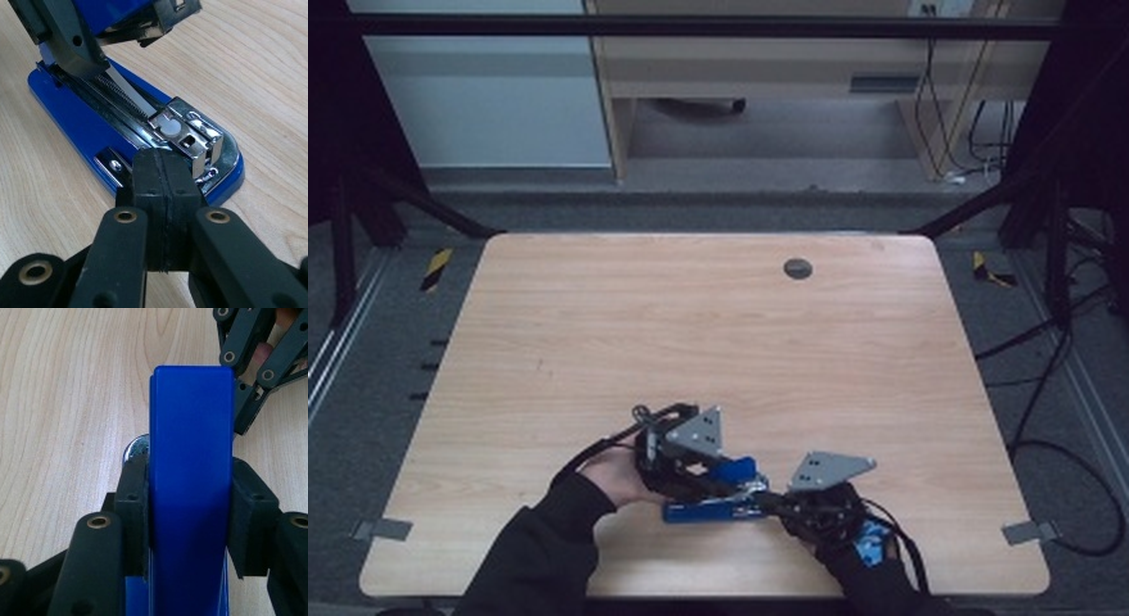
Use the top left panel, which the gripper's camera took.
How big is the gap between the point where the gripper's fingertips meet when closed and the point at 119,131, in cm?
2.5

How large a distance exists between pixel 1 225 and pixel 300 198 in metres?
0.14

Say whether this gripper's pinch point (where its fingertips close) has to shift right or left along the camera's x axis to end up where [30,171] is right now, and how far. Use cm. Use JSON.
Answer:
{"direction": "left", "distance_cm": 6.5}

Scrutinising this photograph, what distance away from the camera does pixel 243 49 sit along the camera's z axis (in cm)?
18.5

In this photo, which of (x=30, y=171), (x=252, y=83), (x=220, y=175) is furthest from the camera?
(x=252, y=83)

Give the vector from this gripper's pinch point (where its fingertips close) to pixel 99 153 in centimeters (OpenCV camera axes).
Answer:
(-2.6, -0.7, 1.8)

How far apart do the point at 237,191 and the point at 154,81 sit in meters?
0.08

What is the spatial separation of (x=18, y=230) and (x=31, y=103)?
8.2 centimetres

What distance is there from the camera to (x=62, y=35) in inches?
3.13

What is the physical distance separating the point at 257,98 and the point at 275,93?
1.1 cm

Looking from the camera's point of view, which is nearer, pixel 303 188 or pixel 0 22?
pixel 303 188

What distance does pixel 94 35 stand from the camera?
0.08 metres

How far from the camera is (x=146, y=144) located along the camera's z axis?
0.369 feet

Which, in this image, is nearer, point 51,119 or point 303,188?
point 303,188

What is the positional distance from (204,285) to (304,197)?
0.279 feet

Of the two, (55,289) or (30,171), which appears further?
(30,171)

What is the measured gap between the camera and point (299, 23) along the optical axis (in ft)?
0.64

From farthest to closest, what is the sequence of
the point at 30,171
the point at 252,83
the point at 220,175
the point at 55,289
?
the point at 252,83 > the point at 30,171 > the point at 220,175 > the point at 55,289

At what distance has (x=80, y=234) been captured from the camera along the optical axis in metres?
0.12

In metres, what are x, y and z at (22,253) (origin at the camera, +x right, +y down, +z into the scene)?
(-0.058, 0.044, 0.118)

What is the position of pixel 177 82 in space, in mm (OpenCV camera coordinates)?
(14, -43, 171)

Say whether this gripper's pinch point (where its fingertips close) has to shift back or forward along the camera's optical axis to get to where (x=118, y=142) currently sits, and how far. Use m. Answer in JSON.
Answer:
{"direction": "forward", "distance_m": 0.018}

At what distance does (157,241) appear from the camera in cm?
6.9

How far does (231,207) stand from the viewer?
0.411 feet

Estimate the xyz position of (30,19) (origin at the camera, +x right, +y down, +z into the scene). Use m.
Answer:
(-0.038, -0.041, 0.081)

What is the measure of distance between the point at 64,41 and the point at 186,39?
0.436 feet

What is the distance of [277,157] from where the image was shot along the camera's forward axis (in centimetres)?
13.9
